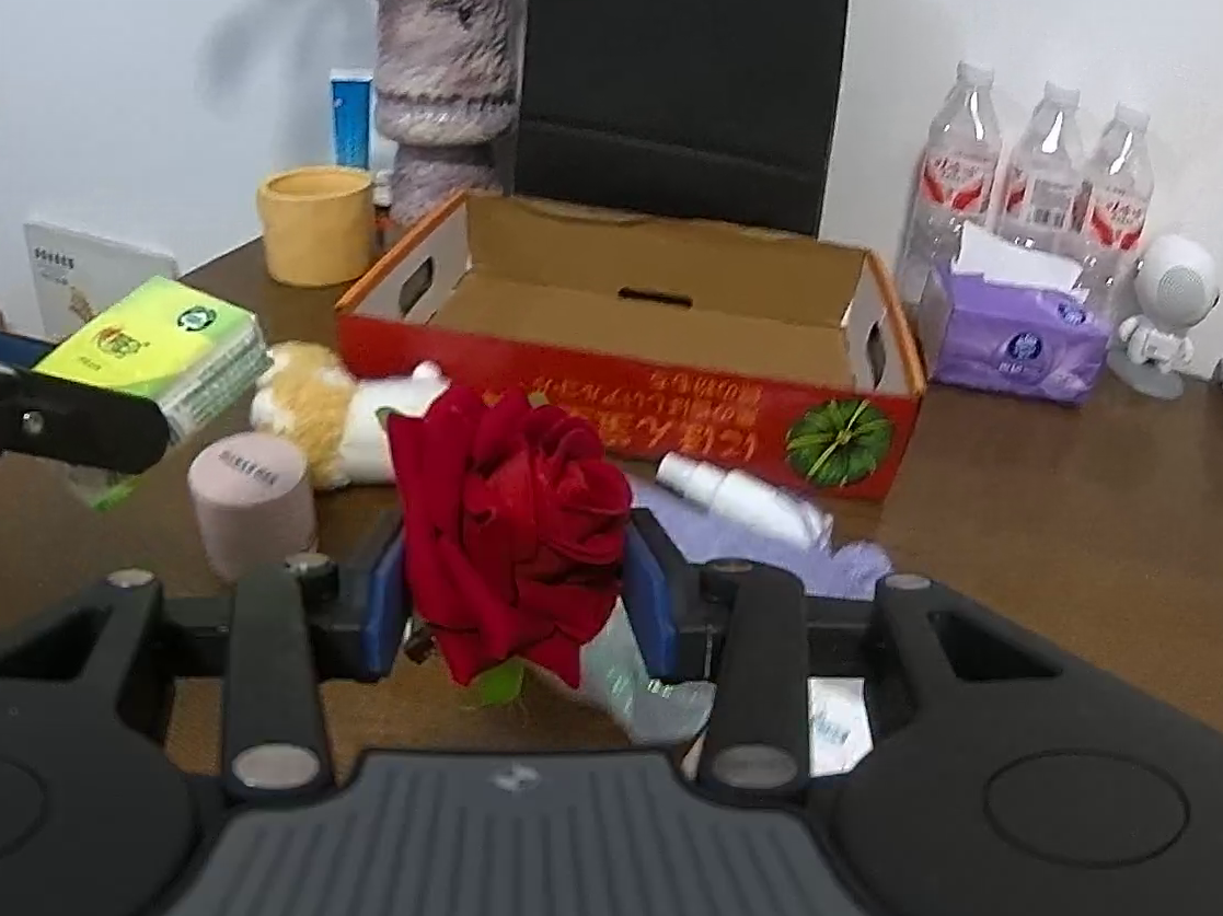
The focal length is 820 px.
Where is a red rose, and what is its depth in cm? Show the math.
Position in the image: (515, 506)
Opposite edges: (503, 661), (511, 392)
Span in pixels = √((511 - 503)² + (661 - 392)²) = 269 px
Real span ≈ 4.5 cm
Depth = focal length · real span / span in pixels = 820 · 4.5 / 269 = 13.7 cm
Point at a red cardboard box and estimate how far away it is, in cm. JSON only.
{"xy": [746, 348], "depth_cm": 57.9}
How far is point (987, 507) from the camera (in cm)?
41.7
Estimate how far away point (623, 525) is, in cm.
13.1
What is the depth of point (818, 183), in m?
0.57
